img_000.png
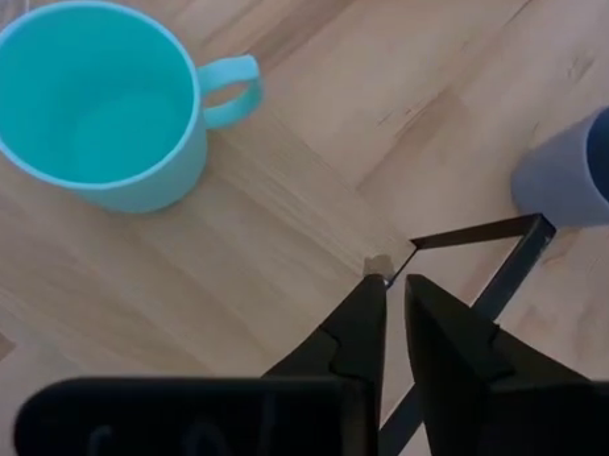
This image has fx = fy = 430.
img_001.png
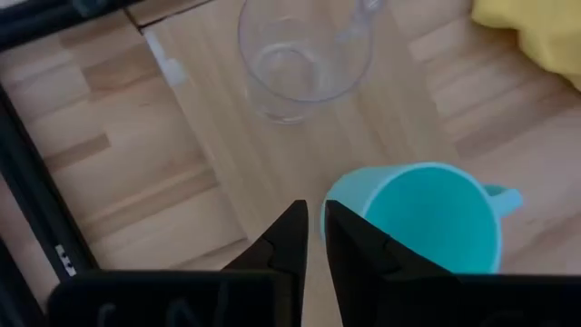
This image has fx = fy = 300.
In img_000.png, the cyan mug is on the left.
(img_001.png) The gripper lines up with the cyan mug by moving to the right.
